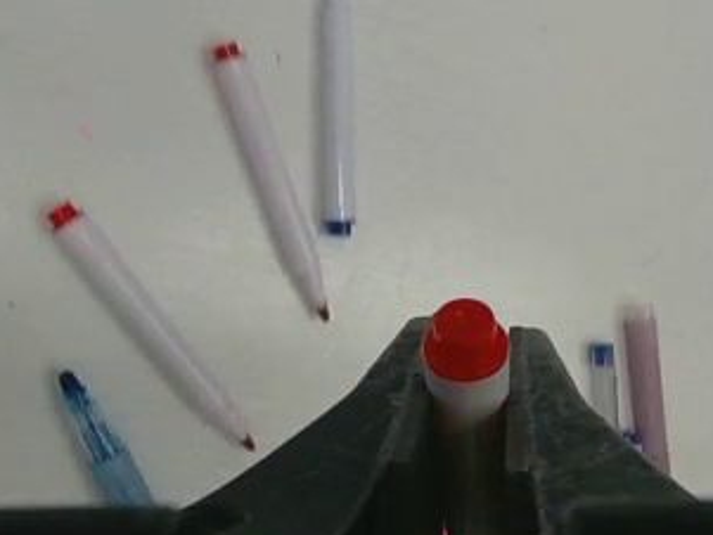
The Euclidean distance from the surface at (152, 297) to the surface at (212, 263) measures 0.019 m.
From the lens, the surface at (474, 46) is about 0.318 m away.
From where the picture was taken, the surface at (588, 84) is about 0.339 m away.
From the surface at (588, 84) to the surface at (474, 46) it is 0.051 m.
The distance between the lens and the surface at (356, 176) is 0.300 m.
